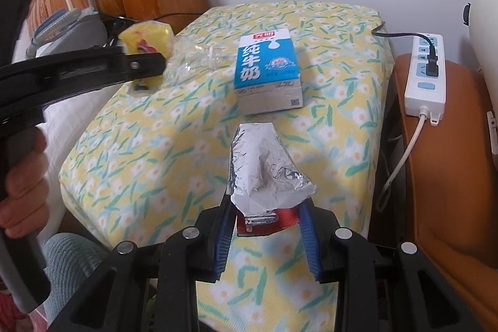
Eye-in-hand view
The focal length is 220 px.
Measured against the blue-and-white carton seen at [267, 76], the power strip falls to the right in the image.
toward the foil wrapper, the camera-relative depth direction for the blue-and-white carton seen at [267, 76]: closer
Along the image's vertical axis, the blue-and-white carton seen at [267, 76] is displaced from the foil wrapper in this direction: up.
If the robot picked up the foil wrapper, it would carry it to the power strip by moving it to the right in the frame.
